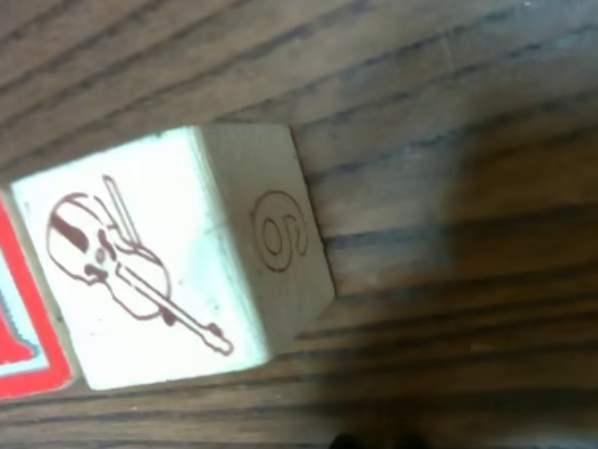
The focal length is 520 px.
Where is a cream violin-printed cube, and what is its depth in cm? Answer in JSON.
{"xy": [170, 227], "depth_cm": 6.2}
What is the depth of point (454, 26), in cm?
7.5
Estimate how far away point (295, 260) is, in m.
0.08
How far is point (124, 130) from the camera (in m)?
0.09
